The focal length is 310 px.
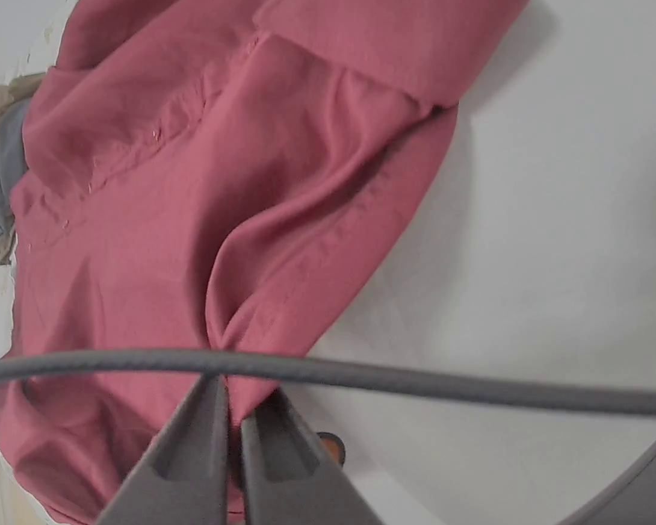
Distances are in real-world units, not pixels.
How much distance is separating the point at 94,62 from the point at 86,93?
3.3 cm

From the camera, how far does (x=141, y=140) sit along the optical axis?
18.2cm

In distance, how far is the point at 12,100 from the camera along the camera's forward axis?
36.7 centimetres

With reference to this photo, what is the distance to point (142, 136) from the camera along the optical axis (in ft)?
0.592

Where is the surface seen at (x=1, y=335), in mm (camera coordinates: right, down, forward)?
(-588, 176, 382)

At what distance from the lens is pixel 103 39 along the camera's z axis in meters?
0.152

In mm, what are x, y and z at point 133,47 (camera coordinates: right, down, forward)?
(-120, -138, 143)

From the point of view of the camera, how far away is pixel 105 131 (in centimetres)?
18.2

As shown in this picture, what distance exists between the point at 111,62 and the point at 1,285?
0.667 meters

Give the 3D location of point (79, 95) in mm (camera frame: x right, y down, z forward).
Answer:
(-181, -121, 160)

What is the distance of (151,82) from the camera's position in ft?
0.517

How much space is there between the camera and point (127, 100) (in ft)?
0.542

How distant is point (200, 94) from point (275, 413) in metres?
0.173

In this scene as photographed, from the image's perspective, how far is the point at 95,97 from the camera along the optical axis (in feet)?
0.528

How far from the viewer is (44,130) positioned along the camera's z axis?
0.177 m
